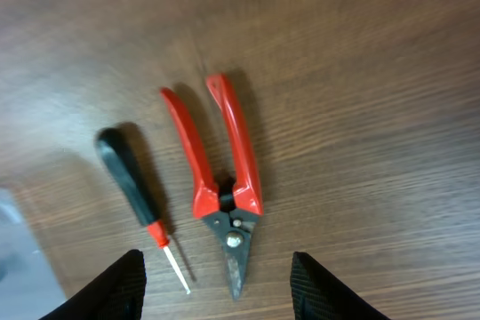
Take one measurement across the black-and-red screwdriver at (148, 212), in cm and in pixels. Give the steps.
Real size: about 13.0 cm
Edges: (103, 131), (181, 271)
Size in the image = sqrt((181 - 103)^2 + (271 - 131)^2) = 160 px
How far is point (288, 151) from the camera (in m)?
0.199
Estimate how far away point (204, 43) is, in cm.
18.7
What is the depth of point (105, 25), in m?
0.194
